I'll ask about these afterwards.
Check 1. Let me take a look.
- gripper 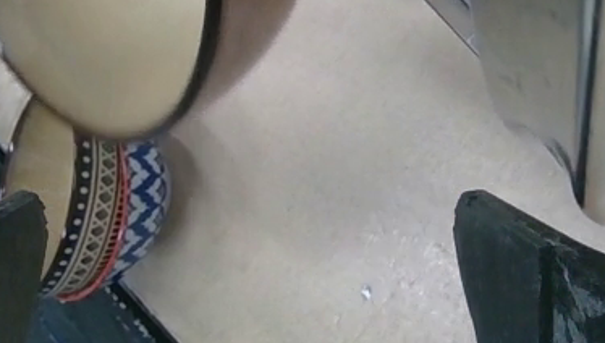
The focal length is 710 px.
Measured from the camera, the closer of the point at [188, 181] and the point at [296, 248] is the point at [296, 248].
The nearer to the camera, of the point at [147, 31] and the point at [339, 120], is the point at [147, 31].
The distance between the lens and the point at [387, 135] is 30 centimeters.
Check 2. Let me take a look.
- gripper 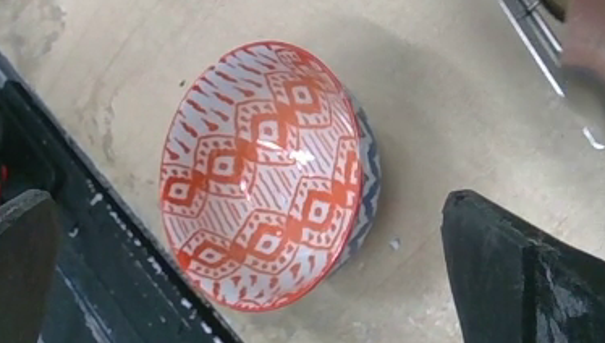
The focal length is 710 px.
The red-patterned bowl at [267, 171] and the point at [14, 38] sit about 32 centimeters from each other.
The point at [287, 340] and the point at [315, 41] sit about 15 centimeters from each other.
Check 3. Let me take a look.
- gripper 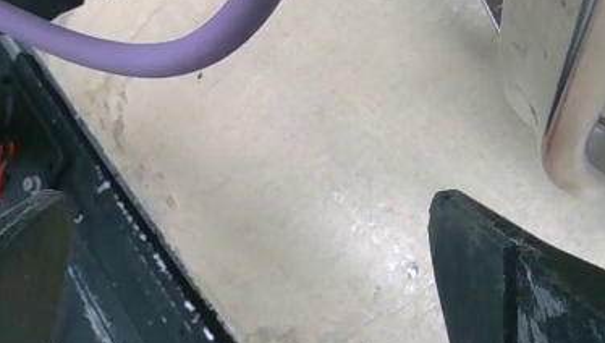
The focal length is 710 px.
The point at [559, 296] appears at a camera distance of 9 centimeters.
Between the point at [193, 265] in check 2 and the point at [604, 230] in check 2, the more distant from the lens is the point at [193, 265] in check 2.
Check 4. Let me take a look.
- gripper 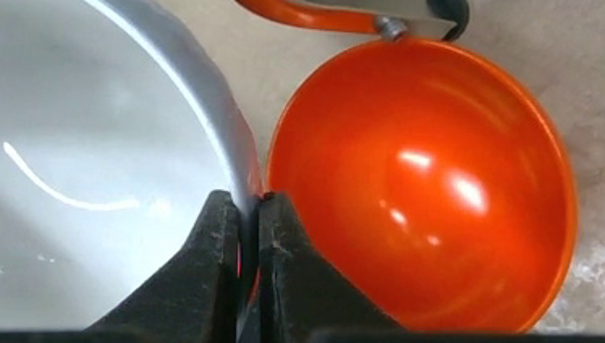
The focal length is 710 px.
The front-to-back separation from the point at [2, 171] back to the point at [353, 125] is 9 centimeters.
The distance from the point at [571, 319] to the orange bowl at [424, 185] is 8 centimeters.
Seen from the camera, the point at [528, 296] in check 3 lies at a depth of 10 centimeters.
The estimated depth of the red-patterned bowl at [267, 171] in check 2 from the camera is 36 centimeters.
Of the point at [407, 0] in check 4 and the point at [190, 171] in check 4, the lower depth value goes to the point at [190, 171] in check 4.
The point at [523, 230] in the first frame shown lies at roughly 12 centimeters from the camera.
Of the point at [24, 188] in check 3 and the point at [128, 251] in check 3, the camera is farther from the point at [24, 188] in check 3.
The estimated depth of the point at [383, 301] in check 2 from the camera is 32 centimeters.
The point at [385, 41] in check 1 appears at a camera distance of 30 centimeters.
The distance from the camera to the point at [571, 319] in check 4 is 27 centimeters.
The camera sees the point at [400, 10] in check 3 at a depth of 33 centimeters.
